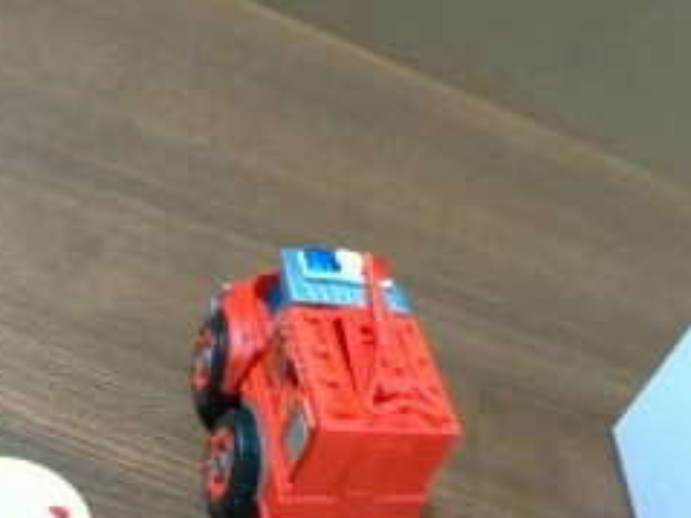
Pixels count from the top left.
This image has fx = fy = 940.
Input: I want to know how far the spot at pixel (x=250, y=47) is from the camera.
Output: About 55.9 centimeters from the camera.
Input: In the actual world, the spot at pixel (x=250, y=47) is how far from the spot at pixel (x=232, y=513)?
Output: Estimated: 33.7 centimeters.
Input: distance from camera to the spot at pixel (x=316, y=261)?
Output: 30.0 centimeters.
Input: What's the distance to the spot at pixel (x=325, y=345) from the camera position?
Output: It's 27.5 centimeters away.
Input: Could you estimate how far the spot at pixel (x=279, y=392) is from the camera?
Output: Close to 28.2 centimeters.
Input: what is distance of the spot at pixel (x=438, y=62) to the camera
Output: 61.7 centimeters, roughly.
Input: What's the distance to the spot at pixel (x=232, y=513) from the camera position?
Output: The camera is 29.1 centimeters from the spot at pixel (x=232, y=513).
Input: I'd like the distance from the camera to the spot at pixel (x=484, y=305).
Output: Roughly 44.1 centimeters from the viewpoint.
